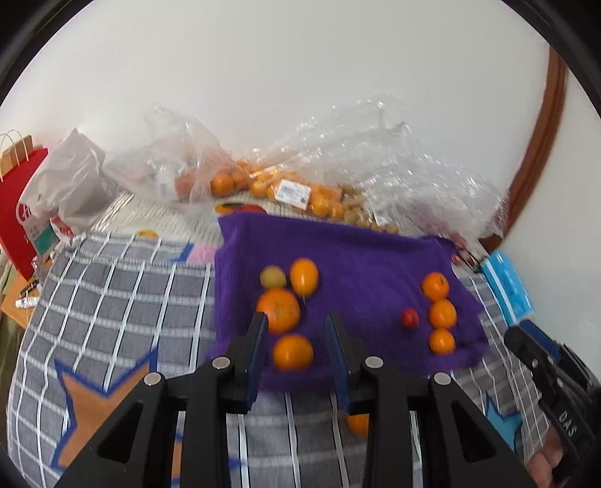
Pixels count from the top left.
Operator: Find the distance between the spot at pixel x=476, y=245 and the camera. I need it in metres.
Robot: Close to 0.498 m.
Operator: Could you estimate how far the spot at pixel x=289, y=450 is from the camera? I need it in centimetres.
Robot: The spot at pixel x=289, y=450 sits about 14.1 cm away.
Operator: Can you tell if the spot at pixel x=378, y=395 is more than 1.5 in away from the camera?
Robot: Yes.
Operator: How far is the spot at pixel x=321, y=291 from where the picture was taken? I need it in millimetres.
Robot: About 270 mm from the camera.
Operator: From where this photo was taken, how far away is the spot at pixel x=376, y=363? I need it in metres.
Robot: Roughly 0.075 m from the viewpoint.
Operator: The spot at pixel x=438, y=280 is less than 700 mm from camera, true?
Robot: Yes.
